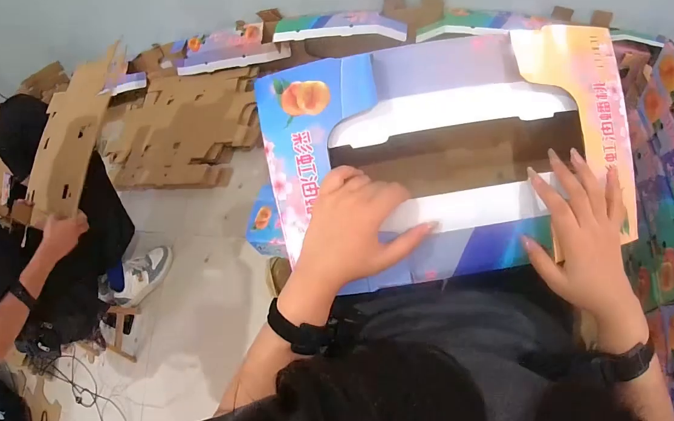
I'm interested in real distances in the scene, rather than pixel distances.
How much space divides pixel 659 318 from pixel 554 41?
536mm

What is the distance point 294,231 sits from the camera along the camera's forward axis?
0.395 m

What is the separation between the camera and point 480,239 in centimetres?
36.3

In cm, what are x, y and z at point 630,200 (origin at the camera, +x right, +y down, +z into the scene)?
(32.0, -1.6, 31.5)

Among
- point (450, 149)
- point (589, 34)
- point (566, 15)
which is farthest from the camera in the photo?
point (566, 15)

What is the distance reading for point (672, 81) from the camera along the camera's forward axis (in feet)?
1.314

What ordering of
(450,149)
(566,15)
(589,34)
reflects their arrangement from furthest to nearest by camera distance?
(566,15)
(450,149)
(589,34)

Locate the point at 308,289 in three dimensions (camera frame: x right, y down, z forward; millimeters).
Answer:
(-28, 75, 351)

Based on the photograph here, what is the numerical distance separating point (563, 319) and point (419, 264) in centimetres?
19.4

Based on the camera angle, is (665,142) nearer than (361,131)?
No

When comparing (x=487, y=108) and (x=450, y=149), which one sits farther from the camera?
(x=450, y=149)

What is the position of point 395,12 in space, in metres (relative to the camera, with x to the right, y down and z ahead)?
(0.175, -0.696, 1.156)

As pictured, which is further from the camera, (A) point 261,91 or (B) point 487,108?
(A) point 261,91

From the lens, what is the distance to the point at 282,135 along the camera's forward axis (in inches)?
14.91

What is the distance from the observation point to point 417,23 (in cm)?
116.0

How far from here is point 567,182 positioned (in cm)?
30.7

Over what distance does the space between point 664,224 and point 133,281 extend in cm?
141.6

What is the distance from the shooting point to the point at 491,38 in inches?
12.60

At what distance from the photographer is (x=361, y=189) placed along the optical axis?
36.2cm

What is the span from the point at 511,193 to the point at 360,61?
0.203 meters

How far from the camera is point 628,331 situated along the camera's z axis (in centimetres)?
26.5

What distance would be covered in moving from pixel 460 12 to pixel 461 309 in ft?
3.693

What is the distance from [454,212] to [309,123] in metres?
0.172
